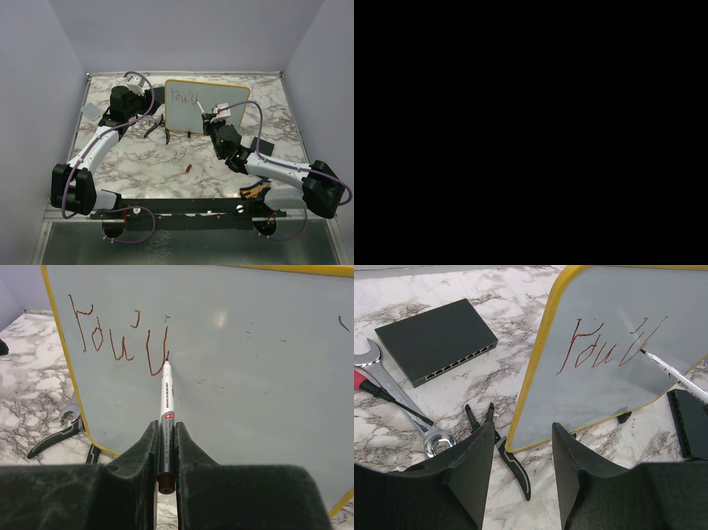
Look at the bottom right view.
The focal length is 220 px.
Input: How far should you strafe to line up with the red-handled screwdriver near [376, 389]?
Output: 21.0 centimetres left, approximately.
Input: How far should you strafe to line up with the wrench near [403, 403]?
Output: 18.0 centimetres left, approximately.
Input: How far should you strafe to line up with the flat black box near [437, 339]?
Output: 14.7 centimetres left, approximately.
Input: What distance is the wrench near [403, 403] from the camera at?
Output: 31.3 centimetres from the camera.
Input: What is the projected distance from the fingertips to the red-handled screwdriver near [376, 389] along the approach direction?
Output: 12.1 centimetres.
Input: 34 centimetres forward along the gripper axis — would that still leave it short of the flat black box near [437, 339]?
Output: nope
